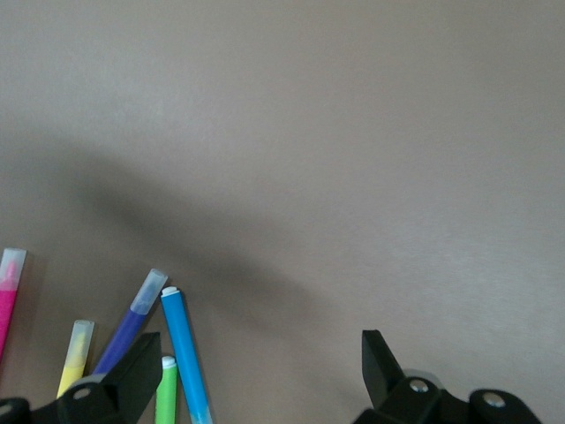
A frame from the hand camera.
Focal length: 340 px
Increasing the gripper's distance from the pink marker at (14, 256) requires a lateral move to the right.
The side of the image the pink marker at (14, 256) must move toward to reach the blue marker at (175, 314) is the right.
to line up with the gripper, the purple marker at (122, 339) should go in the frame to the right.
